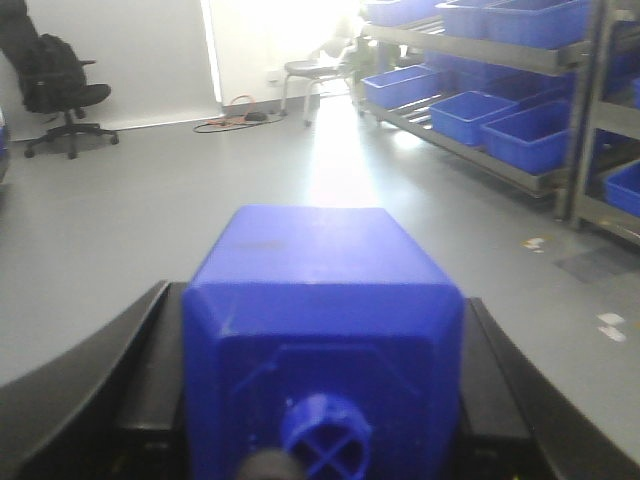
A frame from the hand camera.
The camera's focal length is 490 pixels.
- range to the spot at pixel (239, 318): 0.07 m.
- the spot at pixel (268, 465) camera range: 0.07 m.
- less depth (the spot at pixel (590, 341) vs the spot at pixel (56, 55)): The spot at pixel (590, 341).
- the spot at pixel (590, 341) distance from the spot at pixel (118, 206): 2.27 m.
